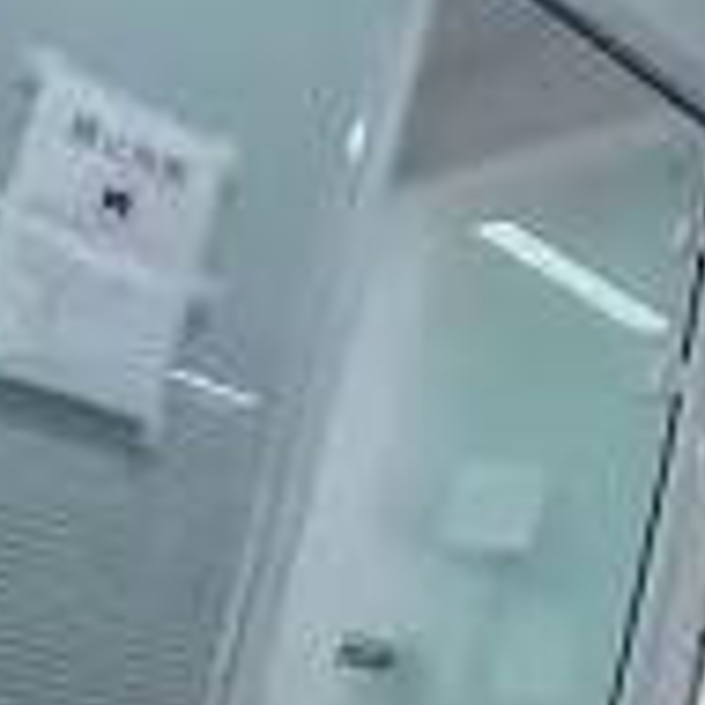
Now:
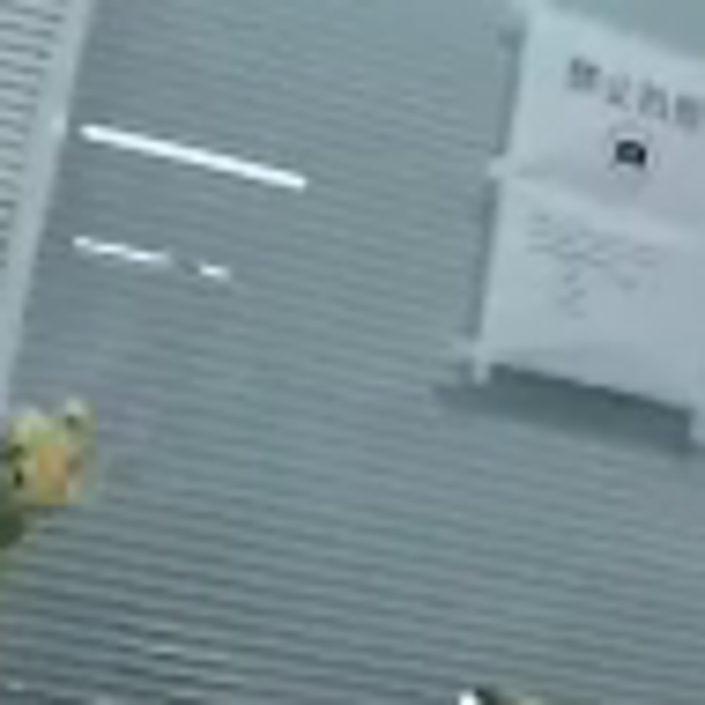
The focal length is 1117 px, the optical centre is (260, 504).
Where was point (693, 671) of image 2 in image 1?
[118, 641]
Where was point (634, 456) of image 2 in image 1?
[87, 456]
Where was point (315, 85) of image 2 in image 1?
out of view
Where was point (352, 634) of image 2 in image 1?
out of view
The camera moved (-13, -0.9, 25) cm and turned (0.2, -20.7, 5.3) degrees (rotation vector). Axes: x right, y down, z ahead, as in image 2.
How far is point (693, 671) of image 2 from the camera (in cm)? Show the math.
In image 1: (118, 641)
Lens distortion: too large to triangulate
Depth ≈ 134.1 cm
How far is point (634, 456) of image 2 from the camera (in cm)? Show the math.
In image 1: (87, 456)
Lens distortion: too large to triangulate
Depth ≈ 132.2 cm
